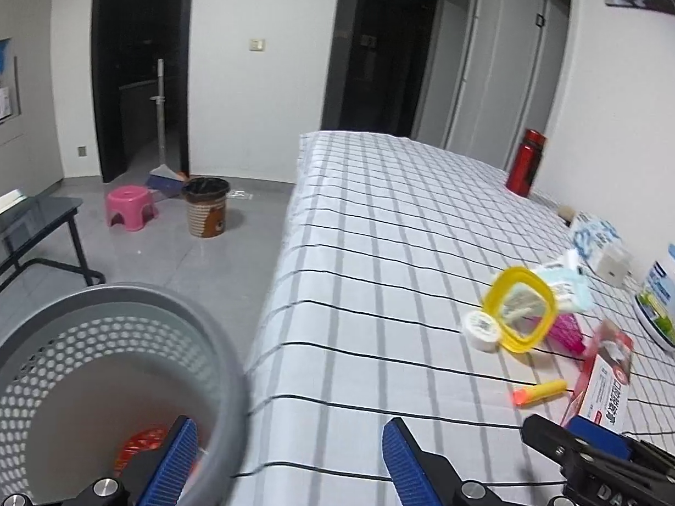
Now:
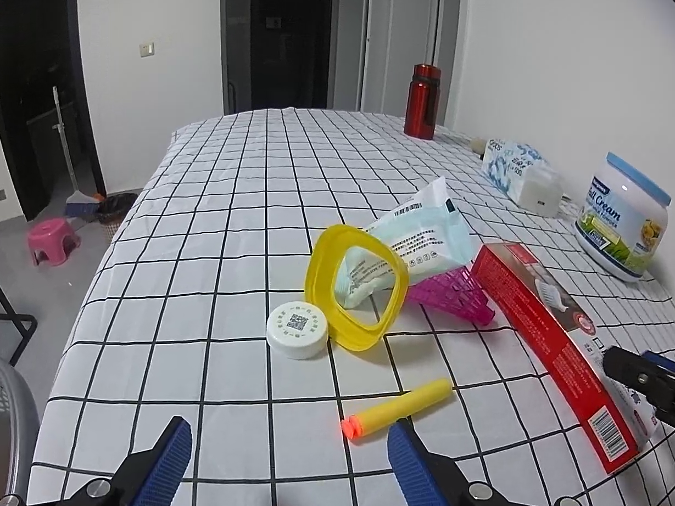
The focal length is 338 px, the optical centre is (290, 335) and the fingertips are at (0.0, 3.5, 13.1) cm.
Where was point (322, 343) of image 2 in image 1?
[496, 343]
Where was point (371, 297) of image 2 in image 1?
[517, 320]
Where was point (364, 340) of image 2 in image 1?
[518, 347]
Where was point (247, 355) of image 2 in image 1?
[450, 341]
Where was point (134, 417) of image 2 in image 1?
[378, 368]
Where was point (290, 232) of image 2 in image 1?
[453, 258]
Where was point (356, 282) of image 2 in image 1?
[511, 307]
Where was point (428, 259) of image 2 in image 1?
[565, 303]
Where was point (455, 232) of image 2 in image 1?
[581, 289]
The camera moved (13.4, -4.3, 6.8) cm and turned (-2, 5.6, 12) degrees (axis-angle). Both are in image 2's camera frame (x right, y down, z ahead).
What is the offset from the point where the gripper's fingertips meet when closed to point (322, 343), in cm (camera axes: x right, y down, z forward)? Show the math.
Same point in image 1: (496, 343)
Lens distortion: too large to triangulate
Estimated depth: about 20.6 cm
Right of the camera = (x - centre x) * depth / focal length = (322 - 290) * 20.6 / 338 = 2.0 cm
Down from the camera = (y - centre y) * depth / focal length = (343 - 335) * 20.6 / 338 = 0.5 cm
Offset = (right, down, depth) - fingertips = (2.0, 0.5, 20.6) - (0.0, 3.5, 13.1) = (2.0, -3.0, 7.5) cm
Between the fingers? no
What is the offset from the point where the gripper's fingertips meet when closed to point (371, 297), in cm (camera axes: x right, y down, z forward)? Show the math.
Same point in image 1: (517, 320)
Lens distortion: too large to triangulate
Estimated depth: about 24.5 cm
Right of the camera = (x - centre x) * depth / focal length = (371 - 290) * 24.5 / 338 = 5.9 cm
Down from the camera = (y - centre y) * depth / focal length = (297 - 335) * 24.5 / 338 = -2.8 cm
Offset = (right, down, depth) - fingertips = (5.9, -2.8, 24.5) - (0.0, 3.5, 13.1) = (5.9, -6.3, 11.4) cm
Between the fingers? no
